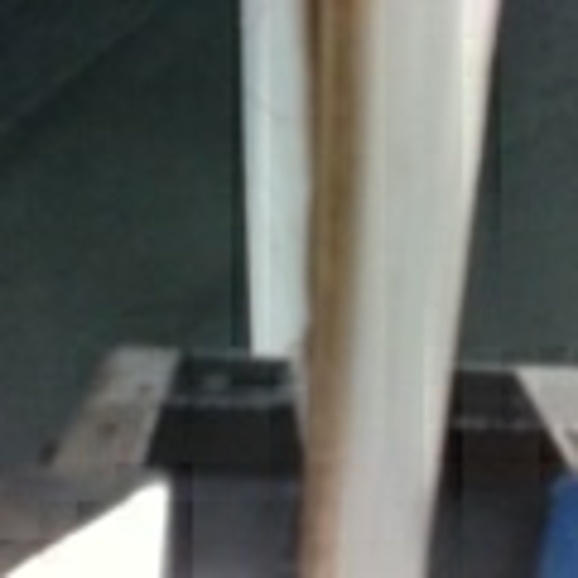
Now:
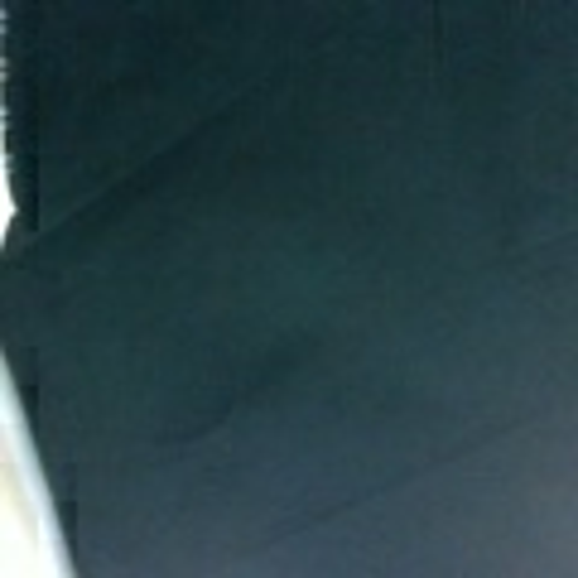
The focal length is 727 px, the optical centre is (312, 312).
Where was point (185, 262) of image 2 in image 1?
[102, 197]
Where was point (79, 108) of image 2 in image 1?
out of view
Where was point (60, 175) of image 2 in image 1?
out of view
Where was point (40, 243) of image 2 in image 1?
out of view
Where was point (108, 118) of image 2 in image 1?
out of view
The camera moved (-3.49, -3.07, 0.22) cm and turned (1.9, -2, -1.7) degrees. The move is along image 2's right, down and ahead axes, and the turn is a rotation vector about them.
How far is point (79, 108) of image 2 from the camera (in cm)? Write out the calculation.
Same point in image 1: out of view, so can't triangulate
Depth ~ 44.4 cm
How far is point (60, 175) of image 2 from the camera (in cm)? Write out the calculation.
Same point in image 1: out of view, so can't triangulate
Depth ~ 46.4 cm
